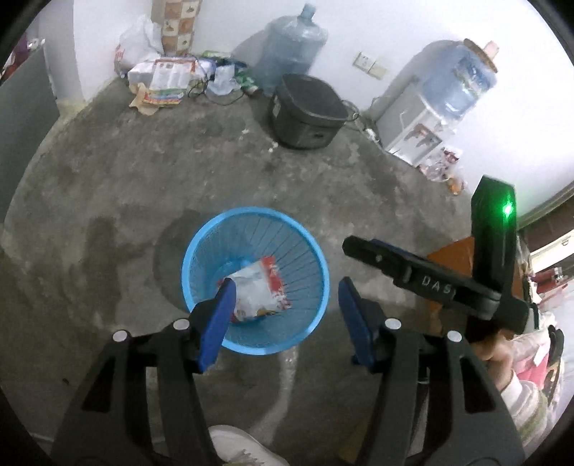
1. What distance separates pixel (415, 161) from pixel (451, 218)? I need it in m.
0.424
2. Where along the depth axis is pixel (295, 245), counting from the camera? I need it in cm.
44.3
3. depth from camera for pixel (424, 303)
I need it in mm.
751
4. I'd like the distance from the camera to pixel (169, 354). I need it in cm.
6.0
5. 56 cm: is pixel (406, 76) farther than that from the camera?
yes
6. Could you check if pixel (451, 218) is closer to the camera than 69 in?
yes
